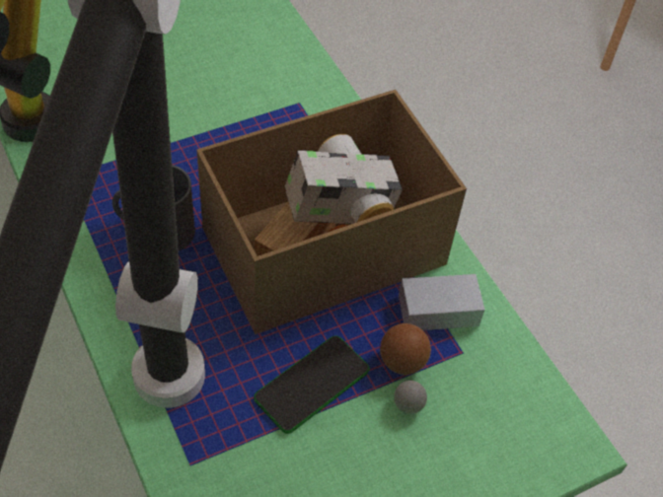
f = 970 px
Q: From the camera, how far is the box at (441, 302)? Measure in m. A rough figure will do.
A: 1.3
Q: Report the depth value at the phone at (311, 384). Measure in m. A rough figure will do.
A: 1.3
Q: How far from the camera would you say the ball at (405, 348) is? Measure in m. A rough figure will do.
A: 1.3
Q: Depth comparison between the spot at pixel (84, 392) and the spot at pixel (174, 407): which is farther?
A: spot at pixel (84, 392)
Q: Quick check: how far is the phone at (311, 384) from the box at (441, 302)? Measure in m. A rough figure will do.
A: 0.2
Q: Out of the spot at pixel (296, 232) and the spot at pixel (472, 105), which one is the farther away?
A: spot at pixel (472, 105)
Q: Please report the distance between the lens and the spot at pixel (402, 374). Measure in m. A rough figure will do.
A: 1.3
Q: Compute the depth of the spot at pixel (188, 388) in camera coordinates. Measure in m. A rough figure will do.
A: 1.2
